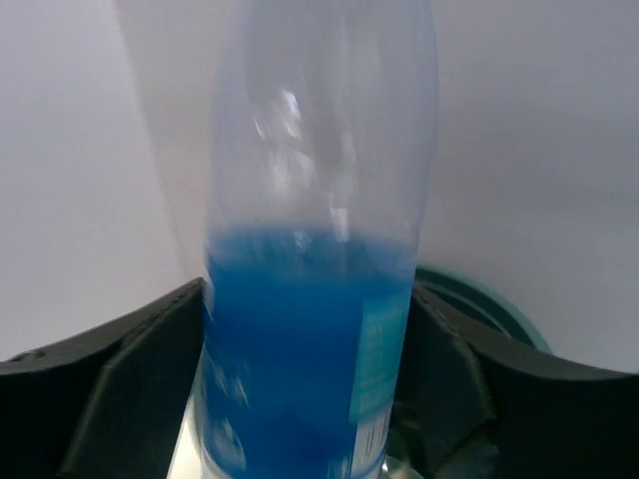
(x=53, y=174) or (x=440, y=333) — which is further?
(x=53, y=174)

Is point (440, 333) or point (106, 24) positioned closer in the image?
point (440, 333)

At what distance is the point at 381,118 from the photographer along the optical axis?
1.094ft

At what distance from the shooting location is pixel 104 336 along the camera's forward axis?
0.294ft

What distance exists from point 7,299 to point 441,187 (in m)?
0.502

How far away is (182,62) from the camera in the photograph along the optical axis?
46.1 centimetres

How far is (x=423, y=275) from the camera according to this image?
33.9cm

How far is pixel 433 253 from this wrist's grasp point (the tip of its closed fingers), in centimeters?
25.6

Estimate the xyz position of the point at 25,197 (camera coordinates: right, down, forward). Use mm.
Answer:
(-339, -56, 445)

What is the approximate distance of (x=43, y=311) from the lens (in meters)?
0.490

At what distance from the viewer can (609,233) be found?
28.2cm

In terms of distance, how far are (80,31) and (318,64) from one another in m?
0.312

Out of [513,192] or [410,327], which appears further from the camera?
[513,192]

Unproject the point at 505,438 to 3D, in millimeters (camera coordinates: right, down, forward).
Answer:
(32, 33, 67)

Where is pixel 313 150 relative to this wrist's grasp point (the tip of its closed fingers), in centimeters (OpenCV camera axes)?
(0.0, -10.4, 20.8)

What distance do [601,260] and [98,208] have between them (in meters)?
0.558

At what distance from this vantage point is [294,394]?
111 millimetres

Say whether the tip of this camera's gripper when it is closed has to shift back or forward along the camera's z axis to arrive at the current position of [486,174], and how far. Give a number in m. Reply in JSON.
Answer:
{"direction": "forward", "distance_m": 0.166}

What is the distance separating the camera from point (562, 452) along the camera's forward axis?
0.056 meters

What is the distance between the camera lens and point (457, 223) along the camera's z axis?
1.146 feet

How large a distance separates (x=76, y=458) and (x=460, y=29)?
0.323m

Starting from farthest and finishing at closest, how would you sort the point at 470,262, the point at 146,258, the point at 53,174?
1. the point at 146,258
2. the point at 53,174
3. the point at 470,262

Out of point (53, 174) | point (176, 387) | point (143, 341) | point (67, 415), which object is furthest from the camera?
point (53, 174)

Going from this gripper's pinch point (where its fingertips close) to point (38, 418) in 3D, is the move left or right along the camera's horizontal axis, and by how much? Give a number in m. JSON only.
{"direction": "left", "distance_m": 0.038}

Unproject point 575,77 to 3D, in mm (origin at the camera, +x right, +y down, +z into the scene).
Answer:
(169, -111, 256)

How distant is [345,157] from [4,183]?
37.9 cm
